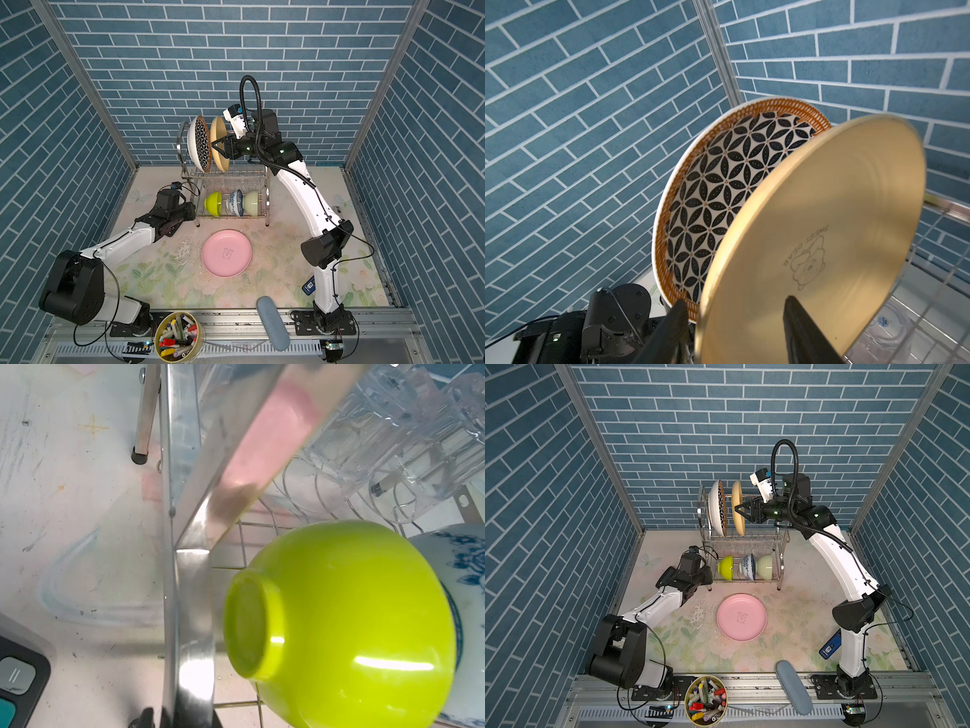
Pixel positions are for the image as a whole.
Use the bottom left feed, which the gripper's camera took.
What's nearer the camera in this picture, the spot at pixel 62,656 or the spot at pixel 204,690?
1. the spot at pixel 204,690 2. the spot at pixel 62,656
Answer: 1
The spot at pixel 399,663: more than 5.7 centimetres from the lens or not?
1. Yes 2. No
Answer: 1
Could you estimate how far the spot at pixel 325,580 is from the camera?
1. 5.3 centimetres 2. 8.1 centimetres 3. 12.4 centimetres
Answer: 3
